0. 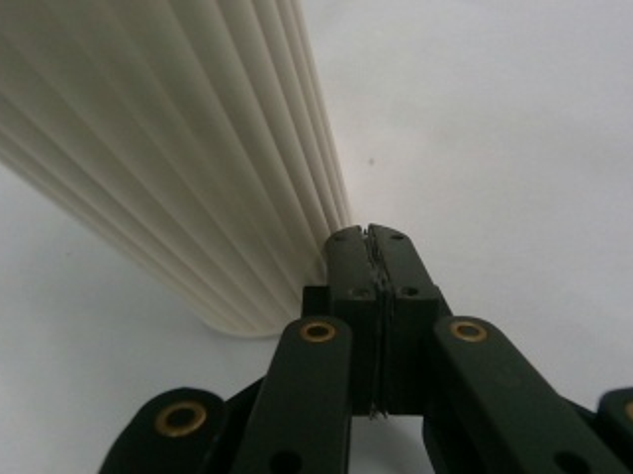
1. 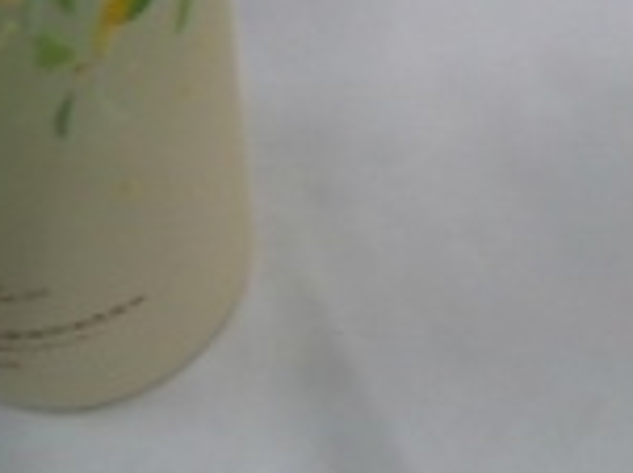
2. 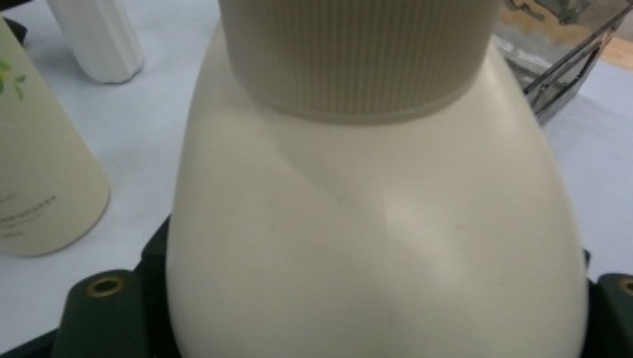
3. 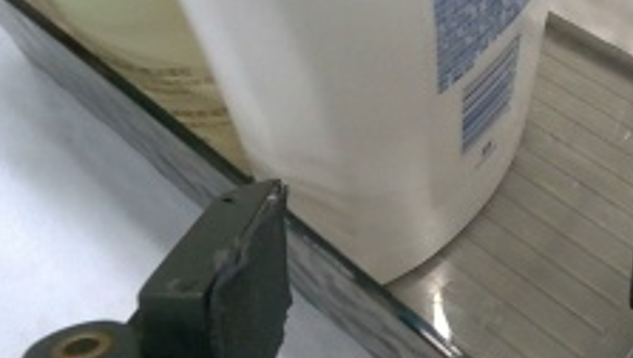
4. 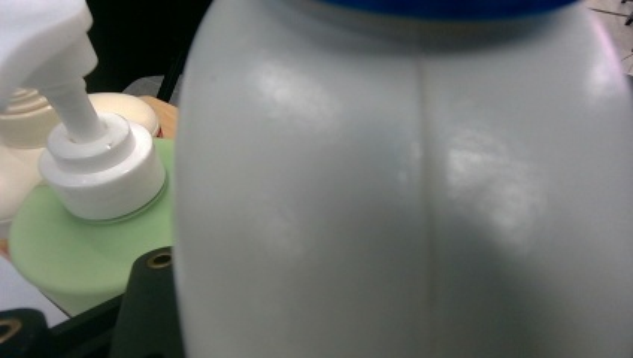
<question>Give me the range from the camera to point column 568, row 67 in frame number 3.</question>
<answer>About 8.9 inches.</answer>
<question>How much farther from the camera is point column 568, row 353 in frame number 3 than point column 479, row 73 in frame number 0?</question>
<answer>0.9 inches.</answer>
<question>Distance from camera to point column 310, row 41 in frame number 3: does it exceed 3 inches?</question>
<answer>Yes.</answer>
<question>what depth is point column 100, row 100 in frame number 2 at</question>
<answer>About 13.5 inches.</answer>
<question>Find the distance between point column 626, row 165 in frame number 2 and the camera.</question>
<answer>About 10.9 inches.</answer>
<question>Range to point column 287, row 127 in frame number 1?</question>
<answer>About 9.2 inches.</answer>
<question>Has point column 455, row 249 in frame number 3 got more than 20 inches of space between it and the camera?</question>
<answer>No.</answer>
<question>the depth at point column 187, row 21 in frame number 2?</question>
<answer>About 16.6 inches.</answer>
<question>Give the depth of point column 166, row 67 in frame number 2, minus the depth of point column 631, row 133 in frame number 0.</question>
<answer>9.5 inches.</answer>
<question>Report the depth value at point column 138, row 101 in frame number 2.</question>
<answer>About 13.4 inches.</answer>
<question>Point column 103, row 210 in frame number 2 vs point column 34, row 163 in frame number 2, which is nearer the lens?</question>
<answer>Point column 34, row 163 in frame number 2.</answer>
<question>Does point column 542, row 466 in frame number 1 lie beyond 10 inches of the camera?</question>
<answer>No.</answer>
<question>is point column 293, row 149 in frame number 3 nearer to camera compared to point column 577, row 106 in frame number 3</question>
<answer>Yes.</answer>
